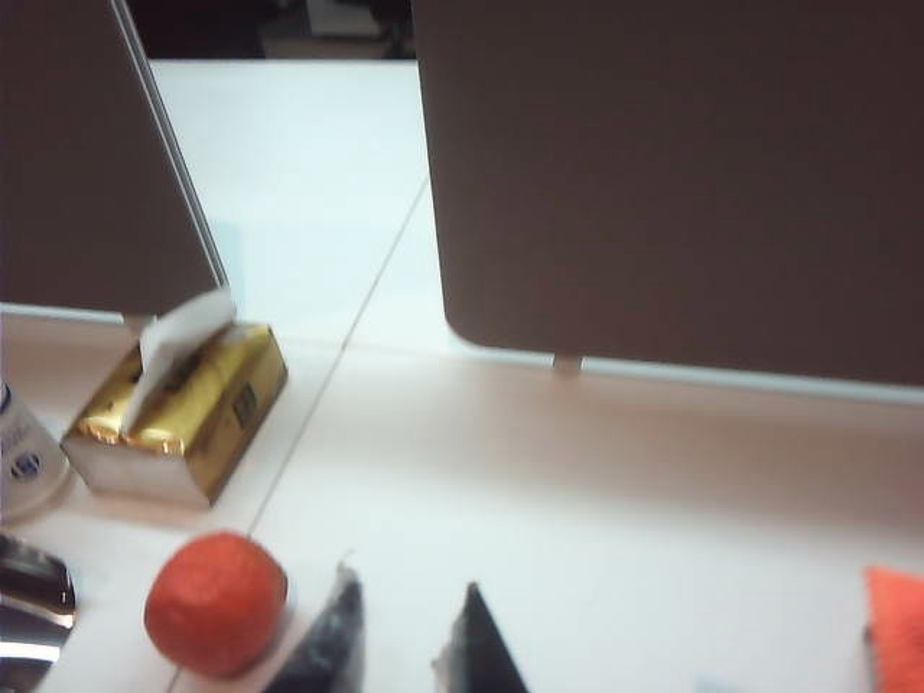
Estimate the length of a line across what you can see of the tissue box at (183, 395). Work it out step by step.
True size ≈ 13.5 cm
Edge pixels: (124, 493), (222, 331)
Size in pixels = sqrt((222 - 124)^2 + (493 - 331)^2) = 189 px
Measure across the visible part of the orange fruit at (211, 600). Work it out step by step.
True size ≈ 6.9 cm
Edge pixels: (159, 574), (274, 632)
Size in pixels = sqrt((274 - 159)^2 + (632 - 574)^2) = 129 px
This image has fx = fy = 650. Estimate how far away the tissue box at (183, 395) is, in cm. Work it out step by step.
Distance = focal length * true size / size in pixels = 650 * 13.5 / 189 = 46.4 cm
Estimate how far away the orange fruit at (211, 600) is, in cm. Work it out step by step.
Distance = focal length * true size / size in pixels = 650 * 6.9 / 129 = 34.8 cm
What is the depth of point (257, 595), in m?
0.35
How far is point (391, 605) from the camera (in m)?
0.40
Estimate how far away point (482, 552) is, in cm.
42.8
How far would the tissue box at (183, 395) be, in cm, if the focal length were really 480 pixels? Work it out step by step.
Distance = focal length * true size / size in pixels = 480 * 13.5 / 189 = 34.3 cm
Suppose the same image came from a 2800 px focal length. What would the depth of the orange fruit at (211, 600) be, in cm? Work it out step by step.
Distance = focal length * true size / size in pixels = 2800 * 6.9 / 129 = 149.8 cm
